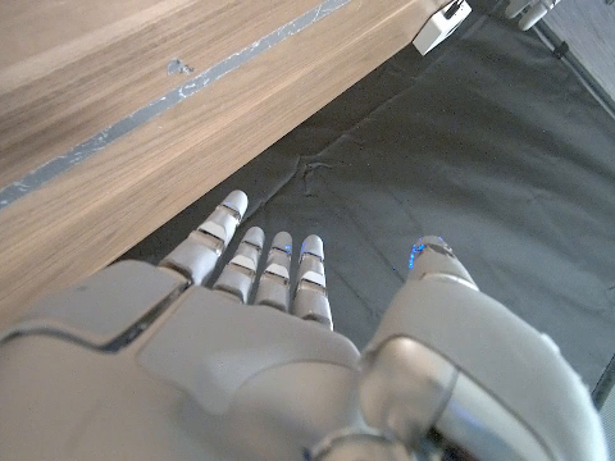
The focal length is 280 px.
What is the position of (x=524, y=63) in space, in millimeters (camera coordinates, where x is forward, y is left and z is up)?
(825, -586, 418)

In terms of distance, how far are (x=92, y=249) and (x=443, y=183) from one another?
2.171 feet

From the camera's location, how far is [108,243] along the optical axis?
376mm

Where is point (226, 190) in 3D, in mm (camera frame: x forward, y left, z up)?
(518, 151, 68)

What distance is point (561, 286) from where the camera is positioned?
67.3 centimetres

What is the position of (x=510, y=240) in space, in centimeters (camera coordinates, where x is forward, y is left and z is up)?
(66.3, -45.0, -2.1)

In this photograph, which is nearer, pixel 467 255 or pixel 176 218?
pixel 176 218

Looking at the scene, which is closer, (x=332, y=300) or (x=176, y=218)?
(x=176, y=218)

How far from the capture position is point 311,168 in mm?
577

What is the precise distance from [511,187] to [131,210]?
0.787 meters

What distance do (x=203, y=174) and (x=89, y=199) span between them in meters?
0.176

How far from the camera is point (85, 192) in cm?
26.3

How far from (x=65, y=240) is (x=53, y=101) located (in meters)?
0.180

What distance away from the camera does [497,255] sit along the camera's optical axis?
64.4cm

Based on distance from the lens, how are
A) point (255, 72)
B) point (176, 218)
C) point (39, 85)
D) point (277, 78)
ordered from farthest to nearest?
1. point (176, 218)
2. point (277, 78)
3. point (255, 72)
4. point (39, 85)

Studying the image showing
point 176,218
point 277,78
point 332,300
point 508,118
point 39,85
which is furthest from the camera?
point 508,118

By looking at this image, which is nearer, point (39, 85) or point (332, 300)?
point (39, 85)

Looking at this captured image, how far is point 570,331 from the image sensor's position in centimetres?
65.3

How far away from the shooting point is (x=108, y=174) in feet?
0.879

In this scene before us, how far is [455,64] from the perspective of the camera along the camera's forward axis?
0.762 metres

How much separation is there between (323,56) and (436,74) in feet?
1.440

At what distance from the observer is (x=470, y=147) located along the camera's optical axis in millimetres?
698

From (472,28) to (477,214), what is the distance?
1.645 feet
